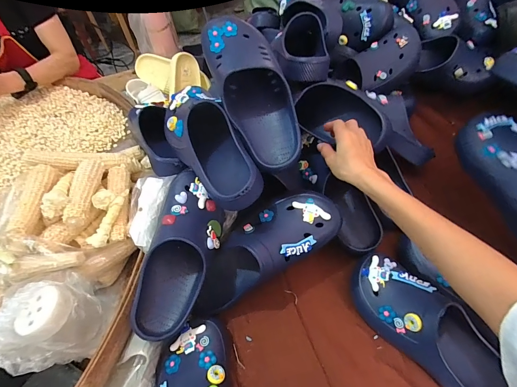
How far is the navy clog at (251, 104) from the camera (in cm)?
48.2
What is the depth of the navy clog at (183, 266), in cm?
45.3
